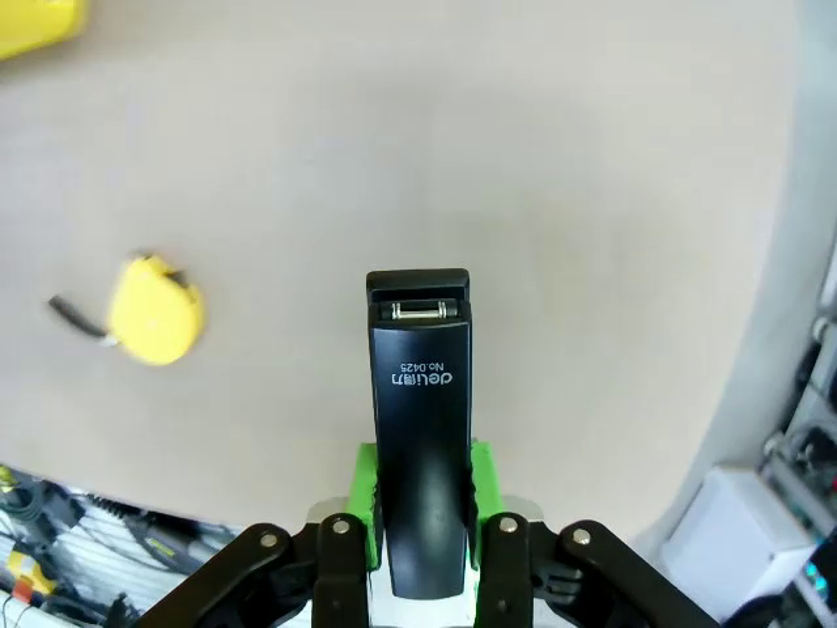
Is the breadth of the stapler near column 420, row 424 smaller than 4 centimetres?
yes
